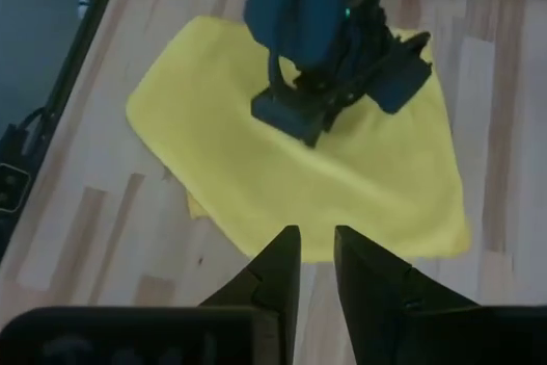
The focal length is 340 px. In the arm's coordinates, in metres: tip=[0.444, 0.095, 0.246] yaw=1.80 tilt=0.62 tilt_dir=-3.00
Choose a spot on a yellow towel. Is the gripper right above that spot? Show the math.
Yellow towel: pixel (374, 182)
Where the gripper would land: (279, 258)
Offset right in the picture: about 0.106 m
Offset up in the picture: about 0.085 m
Picture right, in the arm's axes = (cos(yaw), sin(yaw)) = (cos(1.80), sin(1.80)) = (-0.227, 0.974)
Picture up, in the arm's axes = (-sin(yaw), cos(yaw)) = (-0.974, -0.227)
Move = offset right * picture right + offset up * picture up = 0.106 * (-0.227, 0.974) + 0.085 * (-0.974, -0.227) = (-0.107, 0.084) m
Goal = tip + move = (0.444, 0.095) + (-0.107, 0.084) = (0.337, 0.179) m
Distance to move = sqrt((-0.107)^2 + 0.084^2) = 0.136 m
Lined up (within 0.02 m)? 0.136 >= 0.02, so no
